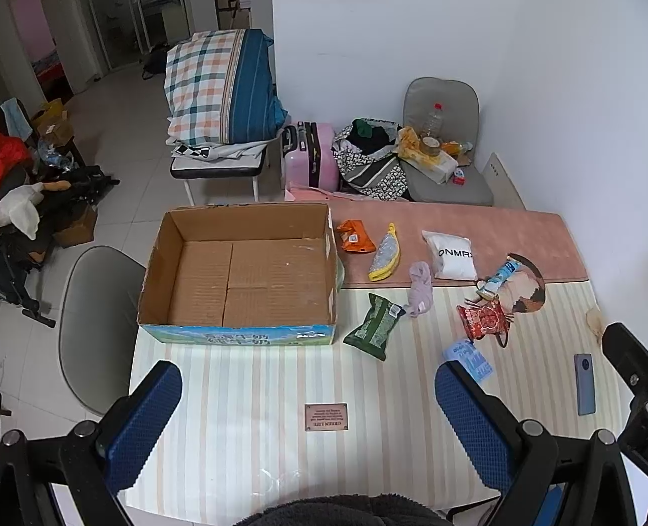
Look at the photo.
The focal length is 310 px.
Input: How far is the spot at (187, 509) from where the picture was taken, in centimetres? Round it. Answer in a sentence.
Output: The spot at (187, 509) sits 37 cm from the camera.
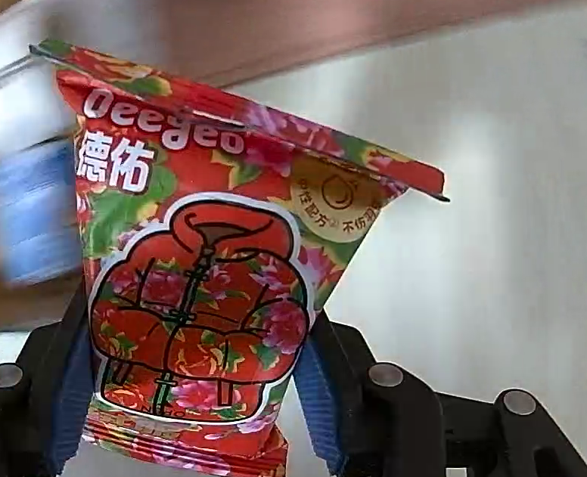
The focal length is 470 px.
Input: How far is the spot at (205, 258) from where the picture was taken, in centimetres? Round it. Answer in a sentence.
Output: The spot at (205, 258) sits 9 cm from the camera.
